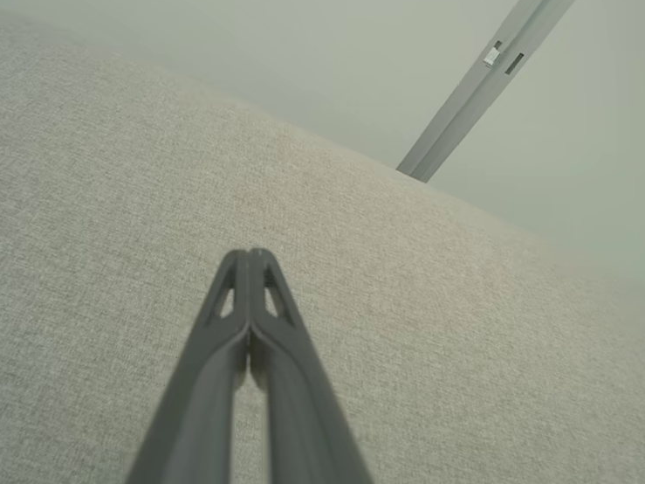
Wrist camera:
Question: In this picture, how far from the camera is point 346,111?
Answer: 0.755 meters

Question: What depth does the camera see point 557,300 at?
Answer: 0.414 meters

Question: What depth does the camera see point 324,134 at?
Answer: 0.777 meters

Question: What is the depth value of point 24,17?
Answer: 0.359 meters

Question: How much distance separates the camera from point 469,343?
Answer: 0.296 meters

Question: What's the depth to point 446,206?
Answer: 0.467 meters

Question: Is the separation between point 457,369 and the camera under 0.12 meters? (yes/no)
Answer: No

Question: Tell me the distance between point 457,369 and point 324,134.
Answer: 0.575 meters

